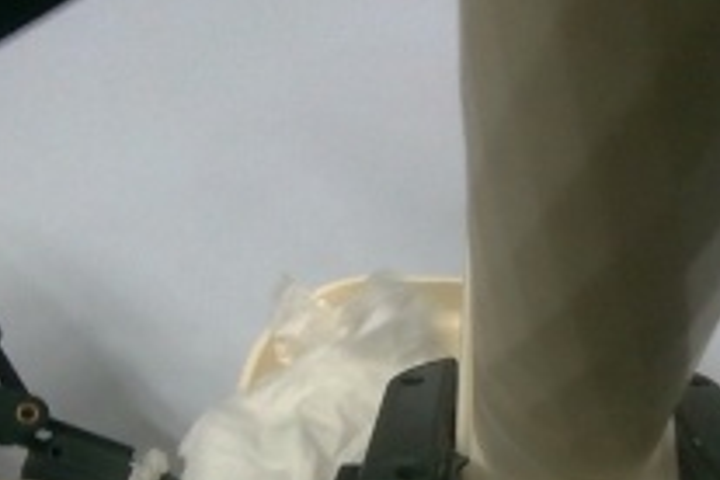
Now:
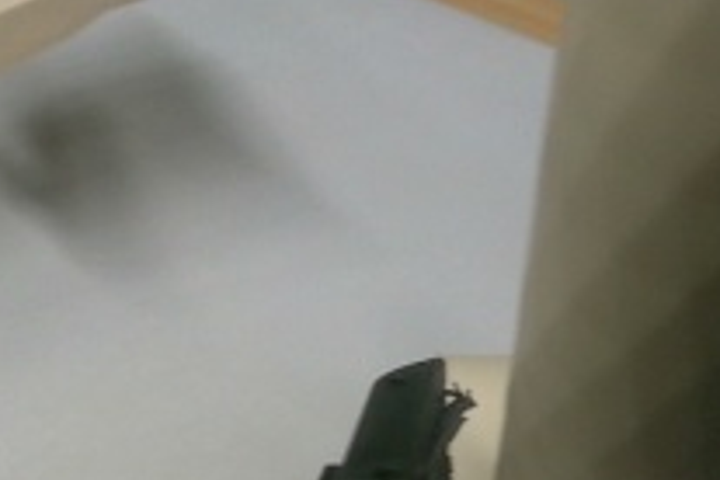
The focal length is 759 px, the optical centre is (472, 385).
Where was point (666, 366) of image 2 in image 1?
on the gripper
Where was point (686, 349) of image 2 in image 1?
on the gripper
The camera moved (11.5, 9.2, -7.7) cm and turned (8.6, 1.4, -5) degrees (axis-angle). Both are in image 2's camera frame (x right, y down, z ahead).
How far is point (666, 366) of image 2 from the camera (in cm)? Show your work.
In image 1: it moves with the camera, so can't triangulate
Depth ≈ 5.9 cm
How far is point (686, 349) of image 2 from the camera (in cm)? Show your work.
In image 1: it moves with the camera, so can't triangulate
Depth ≈ 5.7 cm
